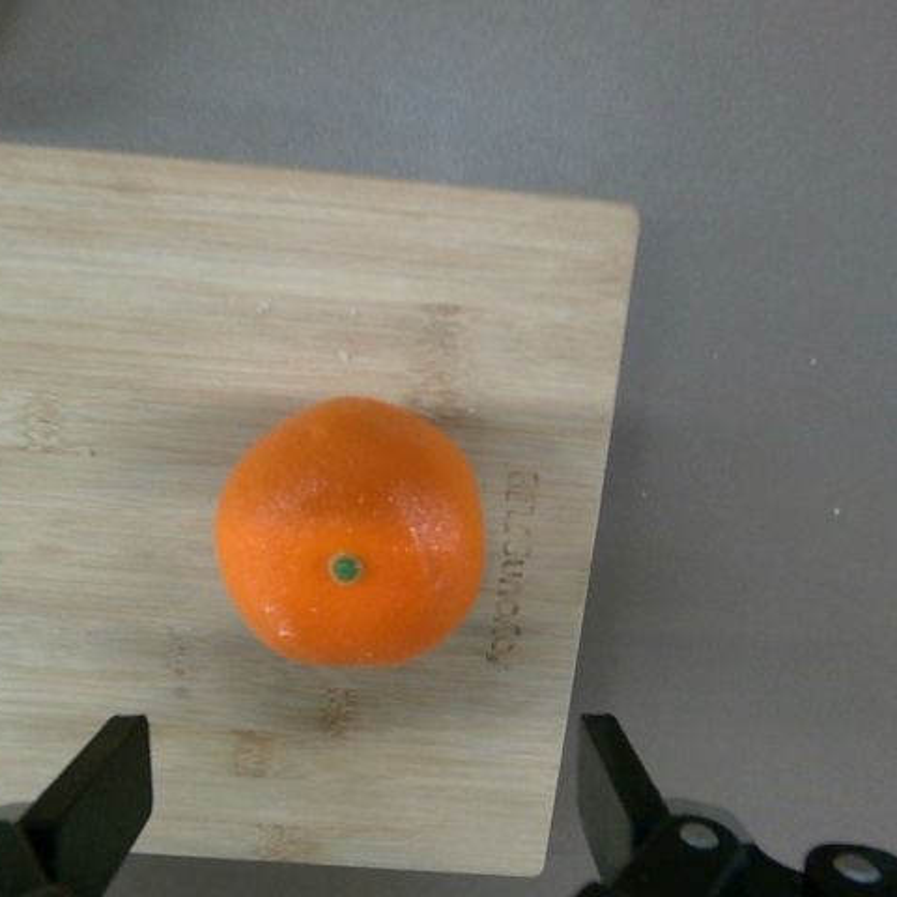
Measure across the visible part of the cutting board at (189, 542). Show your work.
Real size ≈ 23.7 cm
Edge pixels: (160, 853), (224, 167)
Size in the image = √((224 − 160)² + (853 − 167)²) = 689 px
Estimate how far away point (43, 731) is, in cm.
24.9
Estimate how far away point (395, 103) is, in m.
0.221
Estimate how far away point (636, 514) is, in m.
0.250
